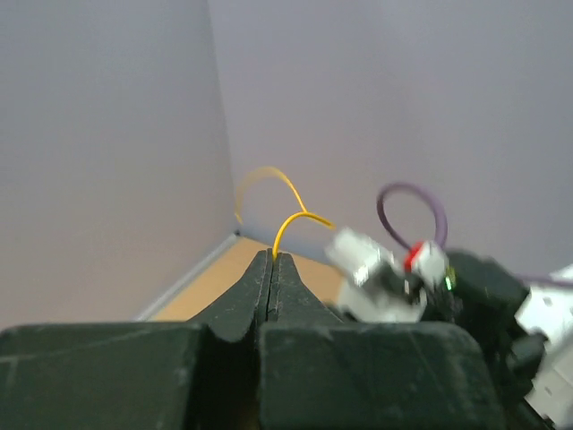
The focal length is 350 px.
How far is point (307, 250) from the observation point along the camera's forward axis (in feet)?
3.319

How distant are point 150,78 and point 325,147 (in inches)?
15.56

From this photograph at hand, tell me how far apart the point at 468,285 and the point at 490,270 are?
4.6 cm

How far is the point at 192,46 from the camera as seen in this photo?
0.755 metres

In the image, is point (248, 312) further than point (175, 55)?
No

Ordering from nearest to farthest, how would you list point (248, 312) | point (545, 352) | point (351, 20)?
point (248, 312)
point (545, 352)
point (351, 20)

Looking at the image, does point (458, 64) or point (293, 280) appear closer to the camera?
point (293, 280)

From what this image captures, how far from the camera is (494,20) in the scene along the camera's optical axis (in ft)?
1.786

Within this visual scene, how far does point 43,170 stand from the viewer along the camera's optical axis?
0.561 metres

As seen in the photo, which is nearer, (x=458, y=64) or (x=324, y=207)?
(x=458, y=64)

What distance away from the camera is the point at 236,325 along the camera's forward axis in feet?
0.239

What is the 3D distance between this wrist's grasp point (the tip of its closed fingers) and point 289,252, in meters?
0.905

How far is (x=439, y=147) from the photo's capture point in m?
0.685

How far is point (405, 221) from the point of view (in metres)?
0.808

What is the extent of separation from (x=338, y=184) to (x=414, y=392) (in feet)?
2.721

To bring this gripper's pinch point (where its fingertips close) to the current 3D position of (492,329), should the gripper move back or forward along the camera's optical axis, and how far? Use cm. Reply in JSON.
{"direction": "forward", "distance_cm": 10.2}

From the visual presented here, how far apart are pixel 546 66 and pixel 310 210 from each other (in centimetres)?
56.5

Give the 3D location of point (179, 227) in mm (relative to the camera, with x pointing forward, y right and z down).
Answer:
(877, -275, 18)

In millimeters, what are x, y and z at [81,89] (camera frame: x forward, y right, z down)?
(577, -346, -218)

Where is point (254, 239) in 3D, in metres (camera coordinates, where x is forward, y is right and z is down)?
(1.095, -0.107, 0.061)

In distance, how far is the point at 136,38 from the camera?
0.638 meters

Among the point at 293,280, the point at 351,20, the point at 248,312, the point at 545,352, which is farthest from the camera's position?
the point at 351,20

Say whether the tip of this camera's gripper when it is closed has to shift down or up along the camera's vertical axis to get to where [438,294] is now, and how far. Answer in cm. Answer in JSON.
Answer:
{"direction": "down", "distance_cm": 3.6}

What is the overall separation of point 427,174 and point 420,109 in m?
0.134

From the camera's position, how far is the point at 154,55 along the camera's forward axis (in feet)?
2.231

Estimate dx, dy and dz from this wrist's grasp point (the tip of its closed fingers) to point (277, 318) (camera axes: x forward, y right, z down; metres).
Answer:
(-0.071, 0.003, 0.006)

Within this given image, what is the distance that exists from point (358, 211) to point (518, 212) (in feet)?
1.090
